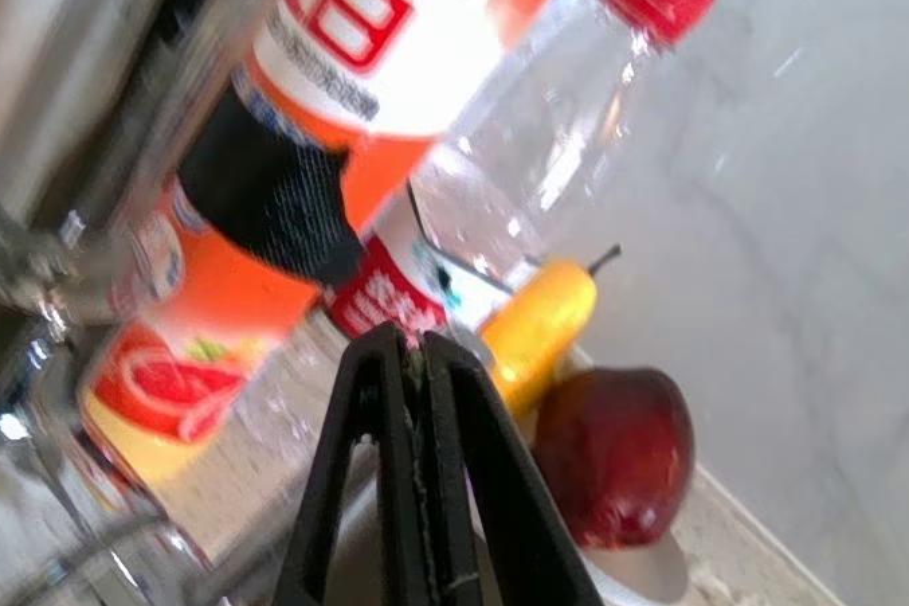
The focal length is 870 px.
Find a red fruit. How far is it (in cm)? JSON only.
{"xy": [615, 437], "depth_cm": 39.4}
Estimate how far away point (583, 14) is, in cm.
25.3
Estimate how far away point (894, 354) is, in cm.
41.5
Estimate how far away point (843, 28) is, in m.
0.39
